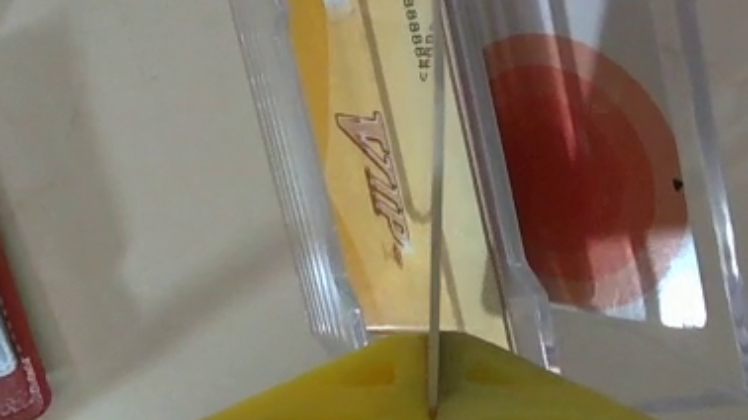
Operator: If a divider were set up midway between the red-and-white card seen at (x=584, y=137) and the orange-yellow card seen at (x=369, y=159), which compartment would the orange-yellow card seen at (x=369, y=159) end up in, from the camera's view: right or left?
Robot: left
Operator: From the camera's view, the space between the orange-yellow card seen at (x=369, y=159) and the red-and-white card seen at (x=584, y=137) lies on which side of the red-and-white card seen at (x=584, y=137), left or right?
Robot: left
